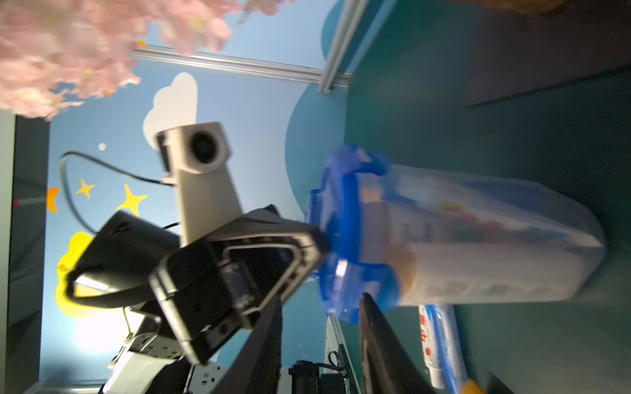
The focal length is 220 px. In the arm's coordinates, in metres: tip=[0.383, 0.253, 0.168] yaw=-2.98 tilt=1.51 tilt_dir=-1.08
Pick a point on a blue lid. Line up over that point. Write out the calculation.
Blue lid: pixel (349, 278)
Going straight down, the gripper lands at: (613, 330)
Offset right in the picture ≈ 0.006 m (measured in the arm's xy plane; from this camera angle, the point appears left of the landing spot)
Offset up in the picture ≈ 0.012 m
Picture right, in the arm's axes = (cos(yaw), sin(yaw)) = (cos(-2.98), sin(-2.98)) = (-0.987, -0.161)
Picture up, in the arm's axes = (-sin(yaw), cos(yaw)) = (0.161, -0.987)
Move = offset right × picture right + offset up × picture up = 0.006 × (-0.987, -0.161) + 0.012 × (0.161, -0.987) = (-0.004, -0.013) m
Target = tip + move = (0.383, 0.253) + (-0.004, -0.013) = (0.379, 0.240) m
Distance to move = √((-0.004)² + (-0.013)²) = 0.014 m
Lined up already (within 0.02 m)? 0.014 < 0.02, so yes
